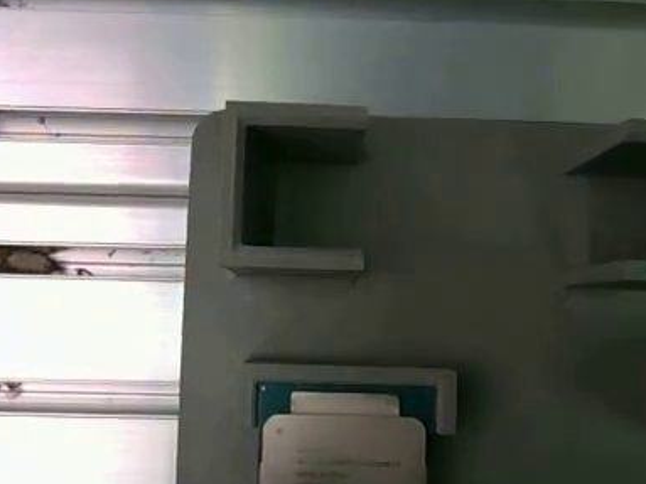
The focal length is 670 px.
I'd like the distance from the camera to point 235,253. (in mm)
About 151 mm.
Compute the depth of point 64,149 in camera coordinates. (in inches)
It's 7.8 in away.
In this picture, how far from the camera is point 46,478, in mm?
Maybe 190 mm.
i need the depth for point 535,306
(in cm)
19.0 cm.
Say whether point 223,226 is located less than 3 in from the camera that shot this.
nope
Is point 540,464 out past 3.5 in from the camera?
yep
